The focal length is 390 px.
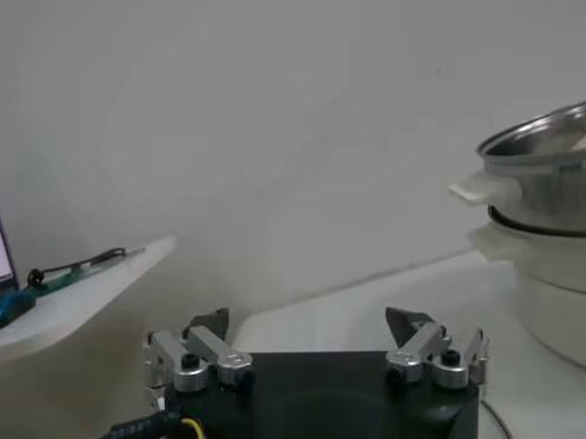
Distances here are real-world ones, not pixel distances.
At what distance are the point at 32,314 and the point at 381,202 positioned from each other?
1.809 ft

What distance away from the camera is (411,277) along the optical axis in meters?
0.70

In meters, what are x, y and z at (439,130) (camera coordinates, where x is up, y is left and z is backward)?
(0.152, -0.251, -0.675)

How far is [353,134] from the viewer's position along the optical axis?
687mm

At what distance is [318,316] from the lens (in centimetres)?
67.1

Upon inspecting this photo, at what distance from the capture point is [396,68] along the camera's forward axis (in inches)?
25.84

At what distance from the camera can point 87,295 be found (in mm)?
452

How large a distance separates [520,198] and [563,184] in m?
0.04

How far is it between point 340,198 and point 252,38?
0.32m

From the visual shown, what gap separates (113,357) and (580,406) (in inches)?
32.48

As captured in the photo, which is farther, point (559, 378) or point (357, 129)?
point (357, 129)

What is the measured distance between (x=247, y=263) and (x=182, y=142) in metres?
0.26

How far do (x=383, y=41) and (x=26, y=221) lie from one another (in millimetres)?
765

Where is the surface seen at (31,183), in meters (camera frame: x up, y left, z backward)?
(0.072, 0.518, -0.763)

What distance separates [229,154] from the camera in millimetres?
714

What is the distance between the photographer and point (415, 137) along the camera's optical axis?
68.0 cm

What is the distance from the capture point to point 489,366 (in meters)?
0.42

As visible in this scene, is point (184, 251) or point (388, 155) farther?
point (184, 251)

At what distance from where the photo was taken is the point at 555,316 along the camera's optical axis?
1.243ft

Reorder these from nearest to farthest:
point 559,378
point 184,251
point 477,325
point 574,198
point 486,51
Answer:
1. point 574,198
2. point 559,378
3. point 477,325
4. point 486,51
5. point 184,251

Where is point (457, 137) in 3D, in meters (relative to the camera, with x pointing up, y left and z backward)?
(0.140, -0.282, -0.675)

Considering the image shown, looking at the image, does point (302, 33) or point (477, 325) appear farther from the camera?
point (302, 33)

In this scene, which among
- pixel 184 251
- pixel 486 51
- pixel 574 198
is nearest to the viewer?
pixel 574 198
